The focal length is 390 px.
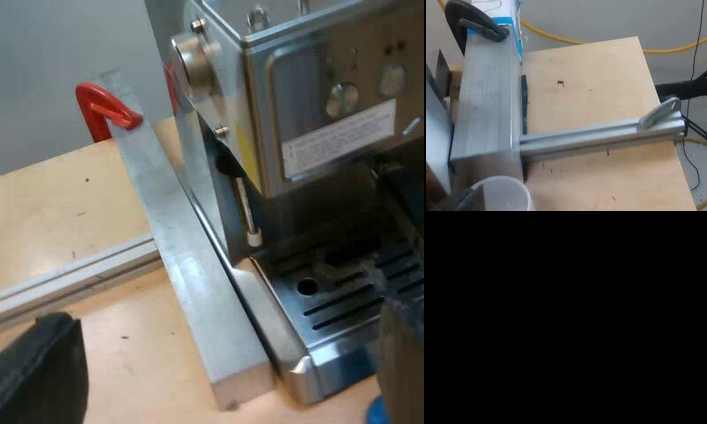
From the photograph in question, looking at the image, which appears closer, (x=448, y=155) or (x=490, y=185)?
(x=490, y=185)

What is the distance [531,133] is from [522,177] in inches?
3.48

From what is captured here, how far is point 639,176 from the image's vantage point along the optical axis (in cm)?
52.8

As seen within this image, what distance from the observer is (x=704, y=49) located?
53.85 inches

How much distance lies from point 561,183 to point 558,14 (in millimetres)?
786

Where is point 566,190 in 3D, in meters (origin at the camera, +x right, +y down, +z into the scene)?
(0.000, 0.116, 0.529)

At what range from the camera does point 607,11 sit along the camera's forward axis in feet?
4.020

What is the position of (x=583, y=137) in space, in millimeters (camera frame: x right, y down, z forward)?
(24, 45, 551)

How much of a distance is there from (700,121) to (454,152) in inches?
46.62

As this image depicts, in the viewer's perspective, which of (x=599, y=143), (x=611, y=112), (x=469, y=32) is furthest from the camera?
(x=469, y=32)

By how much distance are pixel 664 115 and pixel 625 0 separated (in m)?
0.732

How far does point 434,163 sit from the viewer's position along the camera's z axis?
45.3 cm

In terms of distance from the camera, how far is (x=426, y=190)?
467 millimetres

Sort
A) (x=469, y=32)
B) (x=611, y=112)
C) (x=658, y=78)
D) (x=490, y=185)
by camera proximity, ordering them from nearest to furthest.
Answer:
(x=490, y=185) < (x=611, y=112) < (x=469, y=32) < (x=658, y=78)

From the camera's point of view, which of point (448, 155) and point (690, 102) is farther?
point (690, 102)

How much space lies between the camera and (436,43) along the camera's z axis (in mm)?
1267

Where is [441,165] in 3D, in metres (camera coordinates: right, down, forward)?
(-0.146, 0.071, 0.470)

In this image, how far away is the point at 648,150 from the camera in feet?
1.822

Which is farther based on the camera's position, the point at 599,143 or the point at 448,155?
the point at 599,143

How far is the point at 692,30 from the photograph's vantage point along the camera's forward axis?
1.311 meters

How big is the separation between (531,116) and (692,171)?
0.876 m

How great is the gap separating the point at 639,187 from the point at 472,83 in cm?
28.5

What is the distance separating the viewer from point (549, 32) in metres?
1.264
